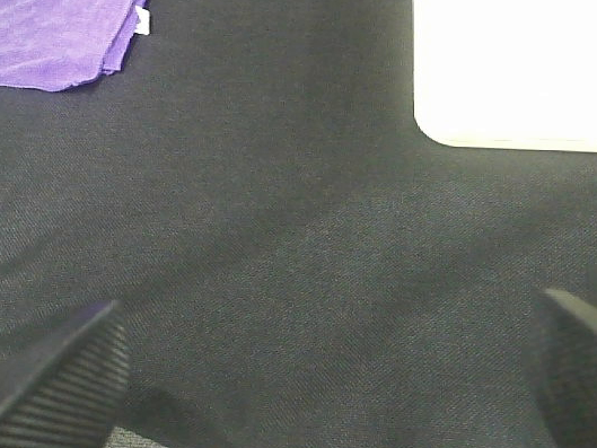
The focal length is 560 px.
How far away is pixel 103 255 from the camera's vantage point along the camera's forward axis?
39.5 centimetres

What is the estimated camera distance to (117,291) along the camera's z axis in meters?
0.380

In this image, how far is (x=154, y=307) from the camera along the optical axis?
1.222 ft

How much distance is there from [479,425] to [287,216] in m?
0.178

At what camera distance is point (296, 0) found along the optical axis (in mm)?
505

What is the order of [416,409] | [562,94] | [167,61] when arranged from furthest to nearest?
[167,61]
[562,94]
[416,409]

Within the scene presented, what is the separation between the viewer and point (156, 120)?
0.450 m

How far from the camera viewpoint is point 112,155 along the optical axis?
17.17 inches

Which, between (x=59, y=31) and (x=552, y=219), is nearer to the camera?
(x=552, y=219)

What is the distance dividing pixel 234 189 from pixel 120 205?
82 mm

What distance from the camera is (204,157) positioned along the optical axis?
42.8 cm

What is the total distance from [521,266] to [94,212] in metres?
0.296

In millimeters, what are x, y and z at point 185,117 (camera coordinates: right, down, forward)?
(-89, -84, 448)

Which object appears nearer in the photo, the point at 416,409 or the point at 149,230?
the point at 416,409

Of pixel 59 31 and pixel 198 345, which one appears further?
pixel 59 31

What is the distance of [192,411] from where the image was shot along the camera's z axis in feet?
1.113

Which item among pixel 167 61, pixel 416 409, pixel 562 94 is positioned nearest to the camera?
pixel 416 409

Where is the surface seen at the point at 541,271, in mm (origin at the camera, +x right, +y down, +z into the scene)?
(156, 30, 361)

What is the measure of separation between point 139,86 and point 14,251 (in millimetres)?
161

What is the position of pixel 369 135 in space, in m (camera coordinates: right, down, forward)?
(0.054, -0.067, 0.425)

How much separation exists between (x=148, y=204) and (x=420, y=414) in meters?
0.231

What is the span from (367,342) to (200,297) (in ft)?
0.365

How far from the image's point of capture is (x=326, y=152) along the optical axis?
0.420 meters
